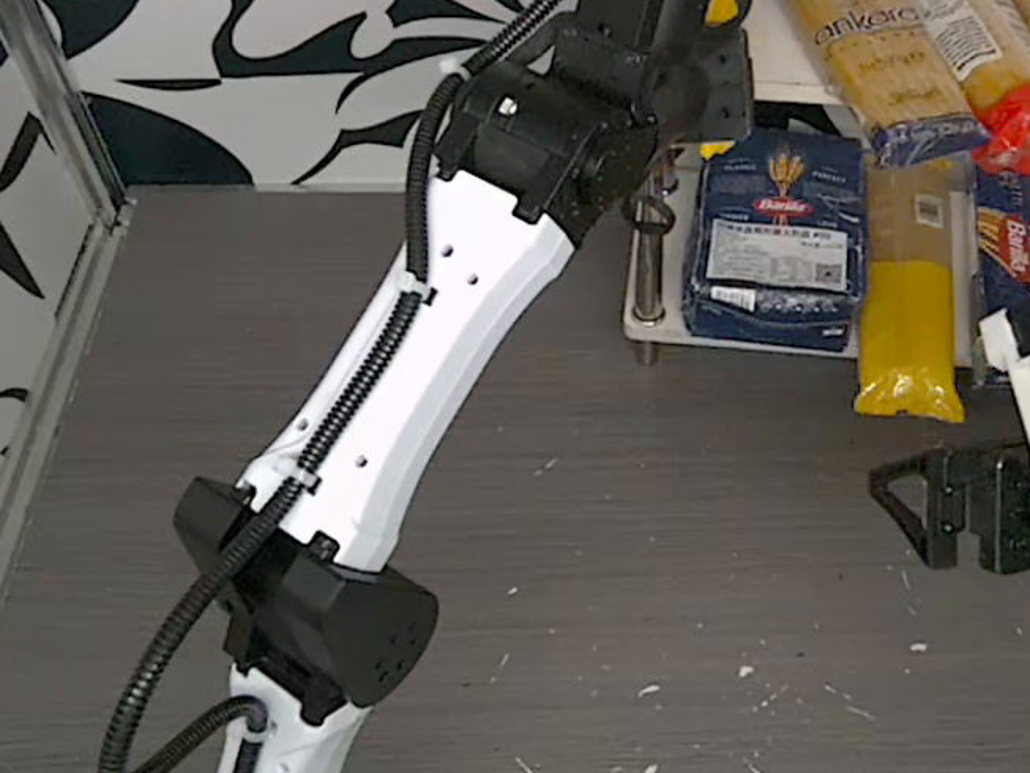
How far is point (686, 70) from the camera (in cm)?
66.1
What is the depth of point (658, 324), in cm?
104.6
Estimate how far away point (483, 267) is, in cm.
53.4
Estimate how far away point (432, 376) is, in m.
0.524
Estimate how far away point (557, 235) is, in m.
0.564
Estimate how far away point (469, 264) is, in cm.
53.4
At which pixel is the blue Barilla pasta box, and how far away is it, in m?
(776, 251), 1.017 m
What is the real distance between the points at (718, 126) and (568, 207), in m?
0.175
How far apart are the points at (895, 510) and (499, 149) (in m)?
0.316
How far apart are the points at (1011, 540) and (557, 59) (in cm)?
34.4
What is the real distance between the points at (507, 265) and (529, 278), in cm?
2.0
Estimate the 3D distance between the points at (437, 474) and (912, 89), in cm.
40.7
